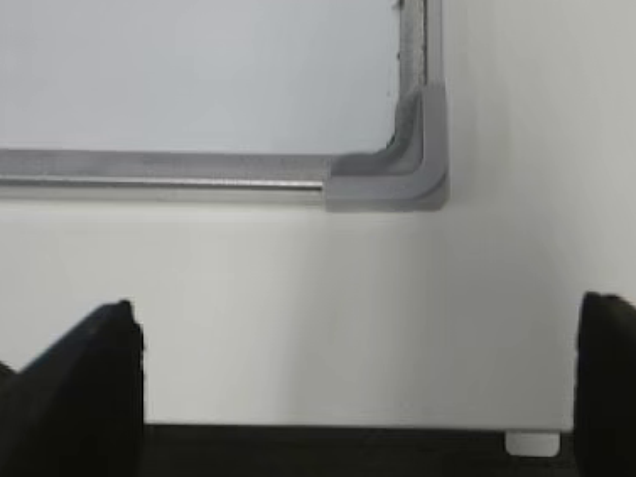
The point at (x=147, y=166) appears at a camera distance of 12.5 inches.
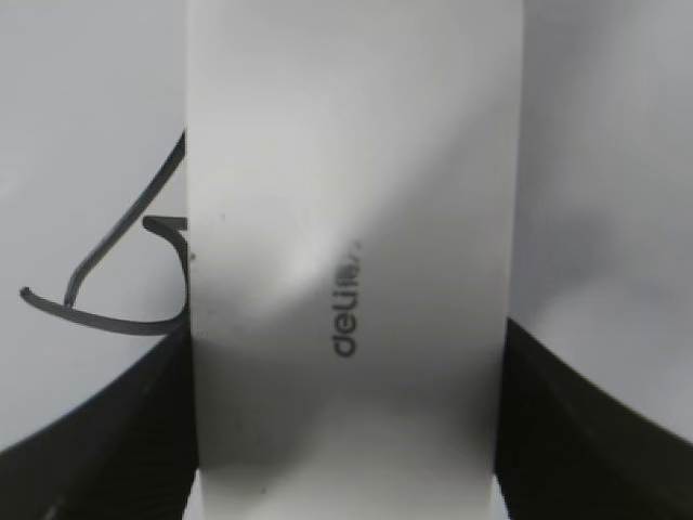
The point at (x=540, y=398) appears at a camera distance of 3.3 inches.
